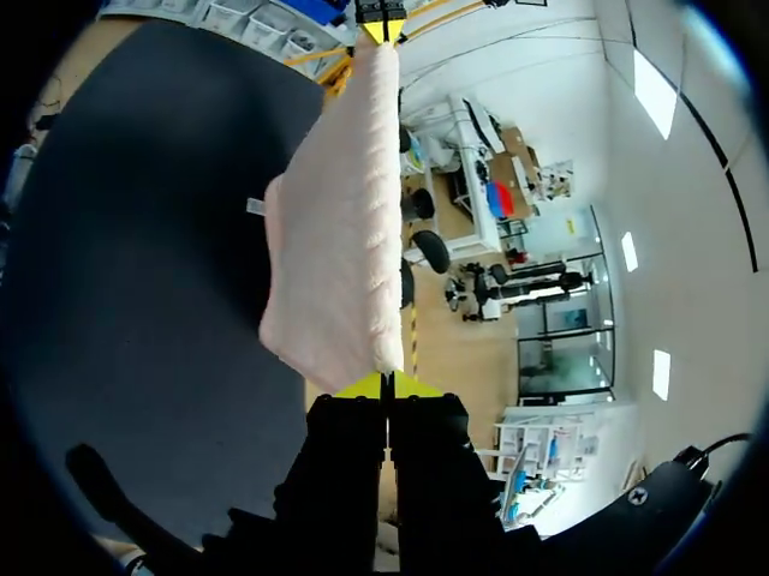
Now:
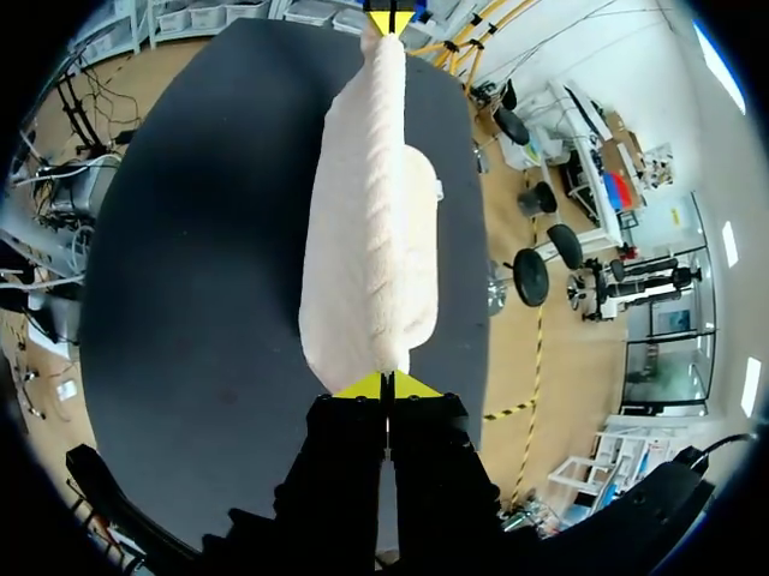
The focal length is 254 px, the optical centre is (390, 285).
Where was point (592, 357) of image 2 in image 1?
[478, 354]
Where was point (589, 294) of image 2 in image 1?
[470, 296]
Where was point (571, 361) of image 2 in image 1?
[453, 360]
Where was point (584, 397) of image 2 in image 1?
[473, 392]
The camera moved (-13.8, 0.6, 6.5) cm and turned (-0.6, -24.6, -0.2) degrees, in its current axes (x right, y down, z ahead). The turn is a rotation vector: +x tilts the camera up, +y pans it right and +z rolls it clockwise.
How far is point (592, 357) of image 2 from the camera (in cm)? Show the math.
Same point in image 1: (478, 354)
Lens distortion: too large to triangulate
Depth by eye ~ 210.1 cm
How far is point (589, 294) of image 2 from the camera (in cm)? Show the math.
Same point in image 1: (470, 296)
Lens distortion: too large to triangulate
Depth by eye ~ 208.3 cm
